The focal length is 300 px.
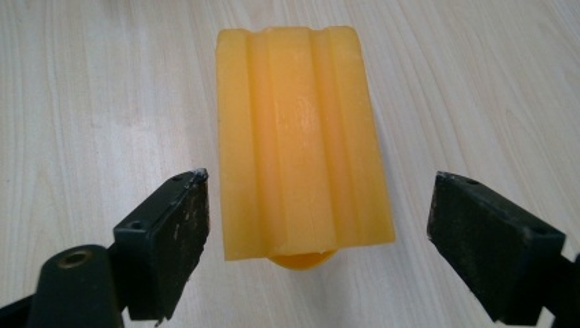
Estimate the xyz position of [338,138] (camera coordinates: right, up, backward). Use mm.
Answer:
(22, 11, -132)

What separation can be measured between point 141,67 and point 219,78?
0.425 feet

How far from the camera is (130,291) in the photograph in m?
0.07

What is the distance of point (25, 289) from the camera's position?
0.607 feet

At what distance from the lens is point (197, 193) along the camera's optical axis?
86 millimetres

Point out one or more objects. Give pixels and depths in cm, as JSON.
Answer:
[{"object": "toy", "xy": [301, 137], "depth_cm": 13.0}]

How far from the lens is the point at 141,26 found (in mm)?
238

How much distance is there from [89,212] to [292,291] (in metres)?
0.15

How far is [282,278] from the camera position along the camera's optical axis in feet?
0.65

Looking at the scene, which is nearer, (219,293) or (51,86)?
(219,293)

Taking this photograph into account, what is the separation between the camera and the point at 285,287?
19.7cm

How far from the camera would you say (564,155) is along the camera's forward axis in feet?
0.78

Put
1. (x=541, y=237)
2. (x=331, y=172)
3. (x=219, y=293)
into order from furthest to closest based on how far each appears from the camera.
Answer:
(x=219, y=293), (x=331, y=172), (x=541, y=237)

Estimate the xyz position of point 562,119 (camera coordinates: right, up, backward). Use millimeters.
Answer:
(227, 37, -245)

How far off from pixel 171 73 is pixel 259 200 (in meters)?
0.16

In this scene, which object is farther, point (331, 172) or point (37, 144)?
point (37, 144)

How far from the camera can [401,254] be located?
0.21 metres

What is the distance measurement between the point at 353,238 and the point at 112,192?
0.554 ft
